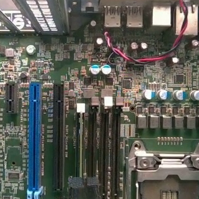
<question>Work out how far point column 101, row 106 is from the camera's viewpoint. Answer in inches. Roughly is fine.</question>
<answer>8 inches</answer>
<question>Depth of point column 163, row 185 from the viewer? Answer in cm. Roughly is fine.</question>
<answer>22 centimeters</answer>
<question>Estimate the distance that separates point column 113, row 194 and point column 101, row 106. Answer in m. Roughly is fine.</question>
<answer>0.08 meters</answer>
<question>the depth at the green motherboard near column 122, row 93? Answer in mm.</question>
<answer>217 millimeters</answer>
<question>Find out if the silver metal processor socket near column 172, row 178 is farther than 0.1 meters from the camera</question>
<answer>yes</answer>
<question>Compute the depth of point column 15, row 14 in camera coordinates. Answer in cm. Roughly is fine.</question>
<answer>15 centimeters</answer>
